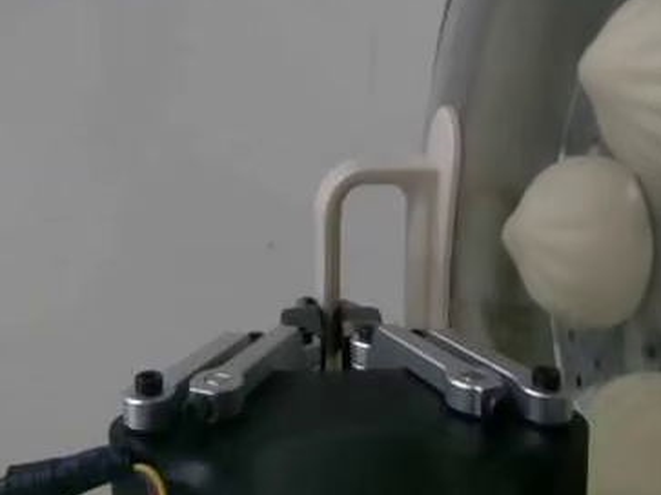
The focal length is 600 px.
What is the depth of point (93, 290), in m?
0.54
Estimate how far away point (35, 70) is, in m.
0.52
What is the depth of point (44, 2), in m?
0.51
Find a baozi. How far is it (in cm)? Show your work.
Position in the image: (576, 232)
Edge pixels: (548, 169), (623, 319)
Size in pixels = sqrt((623 - 548)^2 + (319 - 169)^2) = 168 px
Actual size ≈ 7.1 cm
Depth = focal length * actual size / size in pixels = 600 * 7.1 / 168 = 25.4 cm
